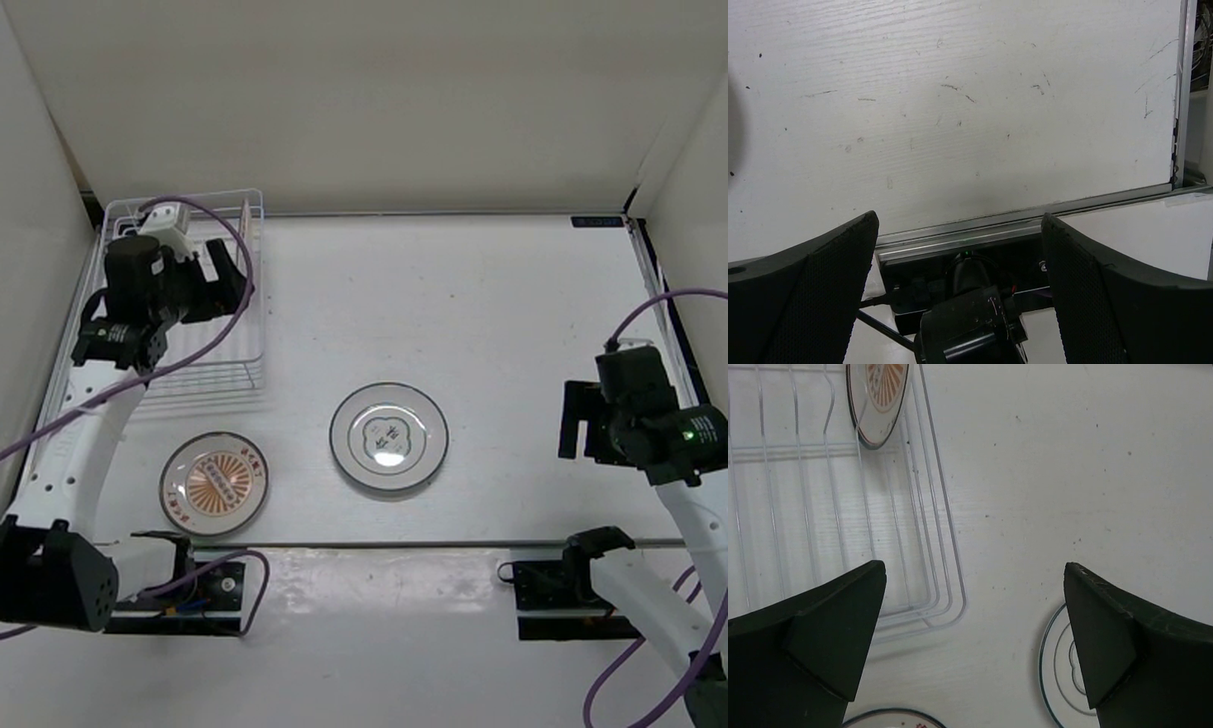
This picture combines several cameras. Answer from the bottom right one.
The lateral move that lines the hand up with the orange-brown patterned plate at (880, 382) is 10.4 centimetres to the left.
